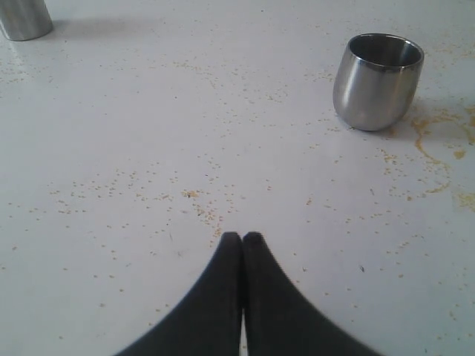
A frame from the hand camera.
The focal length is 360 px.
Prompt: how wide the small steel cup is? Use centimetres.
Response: Approximately 7.2 centimetres.

